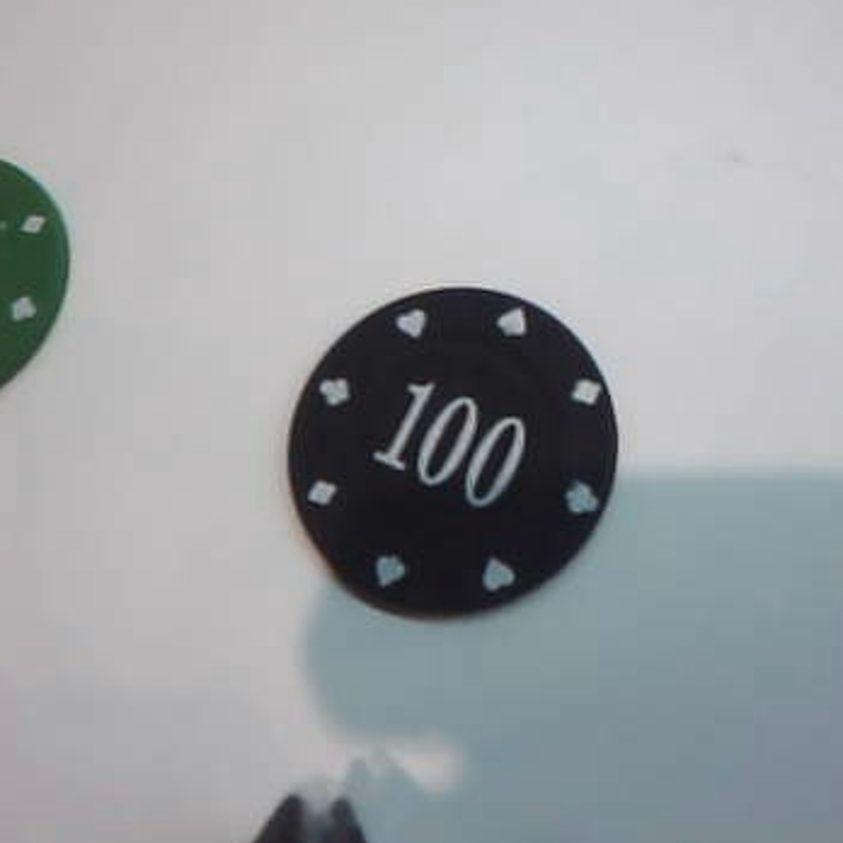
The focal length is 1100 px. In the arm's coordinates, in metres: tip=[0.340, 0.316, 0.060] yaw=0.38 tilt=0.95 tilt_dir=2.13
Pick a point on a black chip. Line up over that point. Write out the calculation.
Black chip: pixel (454, 454)
Spot straight below the gripper: (387, 803)
Gap right in the picture ≈ 0.007 m
Gap up in the picture ≈ 0.037 m
Picture right, in the arm's axes = (cos(yaw), sin(yaw)) = (cos(0.38), sin(0.38)) = (0.929, 0.371)
Picture up, in the arm's axes = (-sin(yaw), cos(yaw)) = (-0.371, 0.929)
Move = gap right * picture right + gap up * picture up = 0.007 * (0.929, 0.371) + 0.037 * (-0.371, 0.929) = (-0.007, 0.037) m
Goal = tip + move = (0.340, 0.316) + (-0.007, 0.037) = (0.333, 0.353) m
Length of the move = sqrt((-0.007)^2 + 0.037^2) = 0.038 m
Lined up before moving (within 0.02 m)? 0.038 >= 0.02, so no
